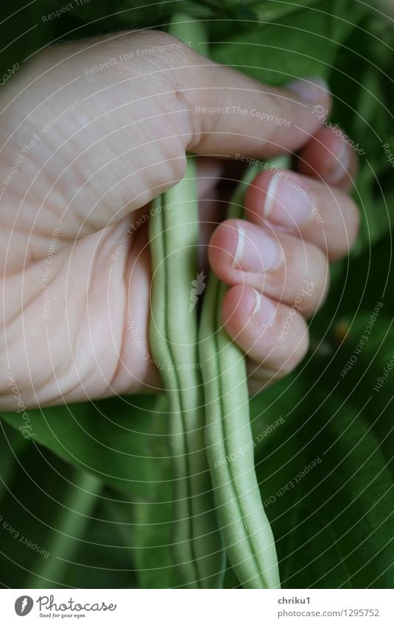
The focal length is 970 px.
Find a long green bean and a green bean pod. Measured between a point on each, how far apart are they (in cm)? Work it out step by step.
Long green bean: pixel (235, 439), depth ≈ 28.8 cm
Green bean pod: pixel (185, 381), depth ≈ 29.7 cm
Gap across the image ≈ 2.2 cm
Depth gap = 29.7 − 28.8 = 0.9 cm
Total distance = √(gap across the image² + depth gap²) = √(2.2² + 0.9²) = 2.4 cm
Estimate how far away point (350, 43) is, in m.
0.328
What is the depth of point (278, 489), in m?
0.328
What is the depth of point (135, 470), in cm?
33.1
